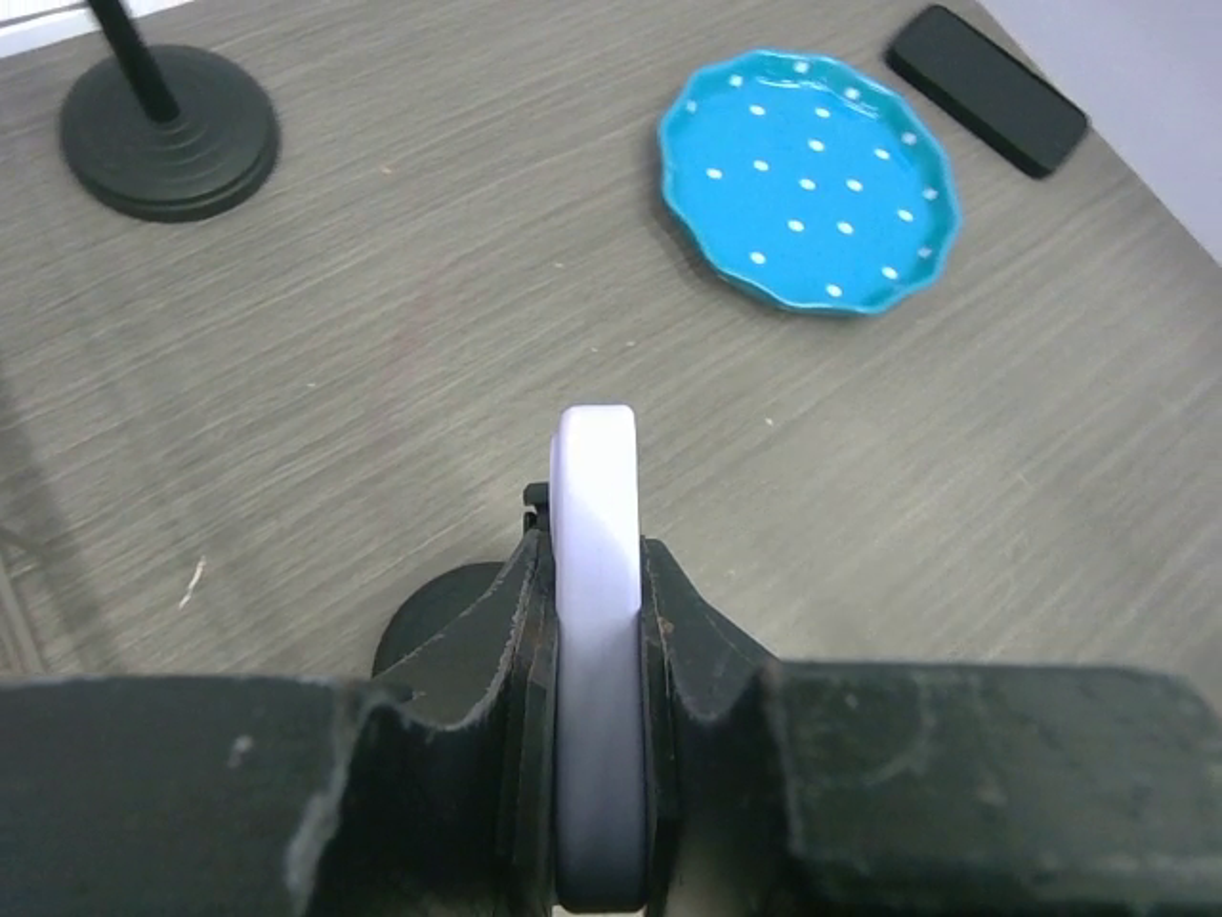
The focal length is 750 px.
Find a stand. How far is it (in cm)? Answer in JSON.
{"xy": [167, 128], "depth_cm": 40.3}
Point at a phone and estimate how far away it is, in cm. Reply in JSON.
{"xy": [961, 67], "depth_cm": 53.9}
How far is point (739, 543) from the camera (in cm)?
40.3
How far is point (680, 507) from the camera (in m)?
0.40
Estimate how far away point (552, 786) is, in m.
0.09
